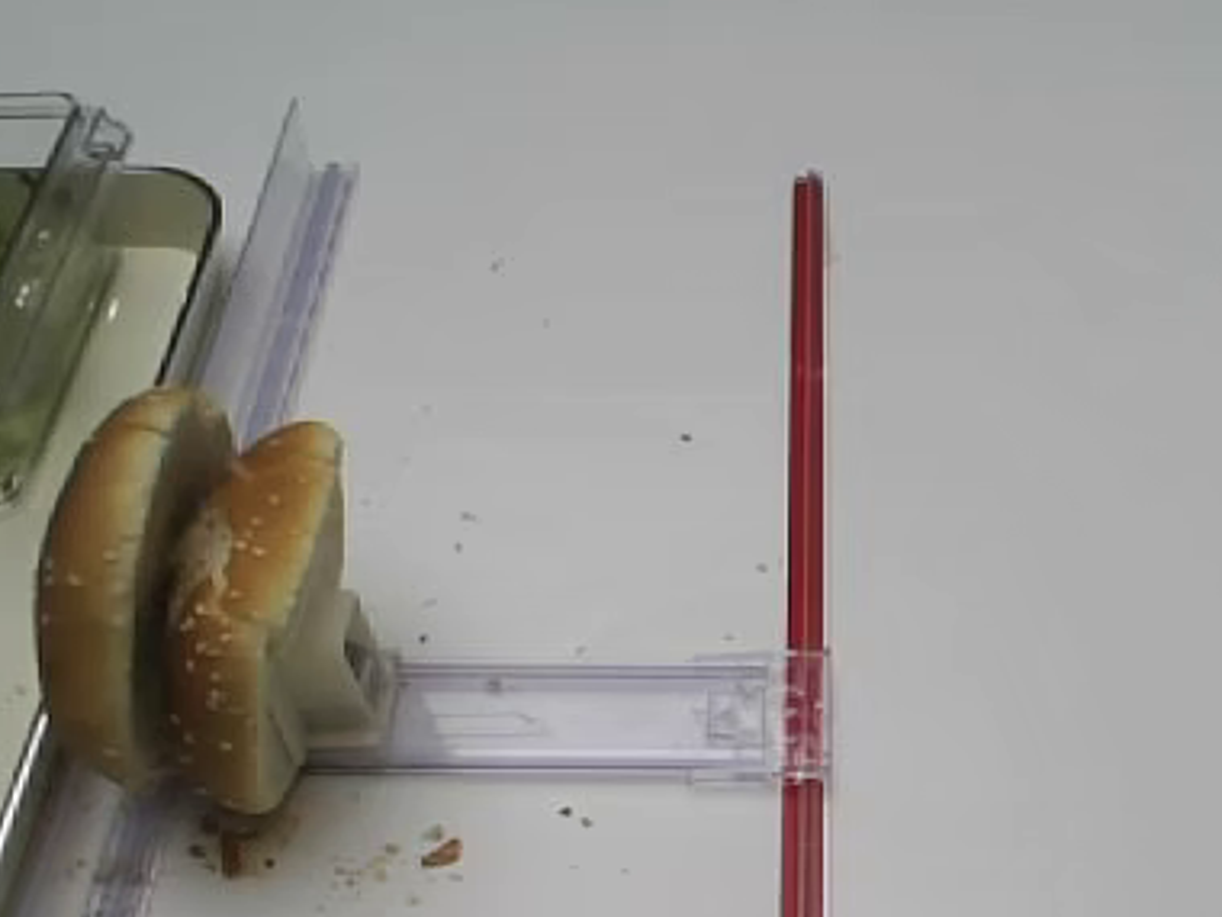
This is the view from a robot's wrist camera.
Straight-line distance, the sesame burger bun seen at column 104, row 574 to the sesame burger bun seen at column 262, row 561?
Approx. 1.2 inches
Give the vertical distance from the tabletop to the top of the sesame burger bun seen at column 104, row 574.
Approx. 4.0 inches
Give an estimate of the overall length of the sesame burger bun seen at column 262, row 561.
Approx. 3.5 inches
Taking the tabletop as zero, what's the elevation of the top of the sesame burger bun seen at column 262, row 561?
Approx. 3.3 inches
